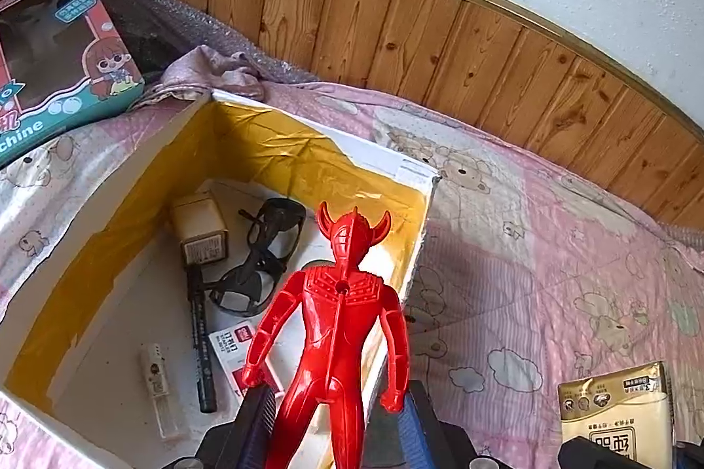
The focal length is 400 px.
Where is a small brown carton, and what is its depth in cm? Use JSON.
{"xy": [200, 233], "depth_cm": 33.4}
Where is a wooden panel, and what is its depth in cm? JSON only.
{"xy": [466, 40], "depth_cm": 47.3}
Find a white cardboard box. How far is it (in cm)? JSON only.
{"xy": [86, 249], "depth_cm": 25.9}
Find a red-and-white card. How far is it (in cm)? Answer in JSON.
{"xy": [226, 351], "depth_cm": 31.7}
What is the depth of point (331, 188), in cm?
38.5
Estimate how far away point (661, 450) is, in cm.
11.1
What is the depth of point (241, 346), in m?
0.321
